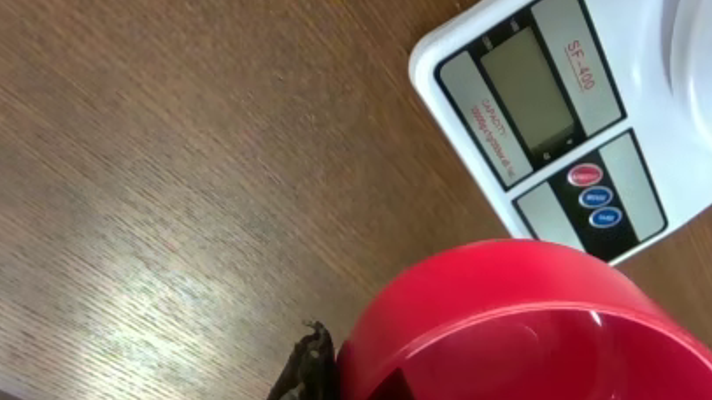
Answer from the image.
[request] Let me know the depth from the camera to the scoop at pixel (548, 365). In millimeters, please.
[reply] 99 mm
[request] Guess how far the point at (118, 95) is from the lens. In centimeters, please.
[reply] 18.2 cm
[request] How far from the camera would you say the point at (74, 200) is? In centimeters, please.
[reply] 19.6 cm
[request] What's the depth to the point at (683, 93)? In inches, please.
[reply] 8.3 in
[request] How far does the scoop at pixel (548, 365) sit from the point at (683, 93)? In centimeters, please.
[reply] 15.8 cm
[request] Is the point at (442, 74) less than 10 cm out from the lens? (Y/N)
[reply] N
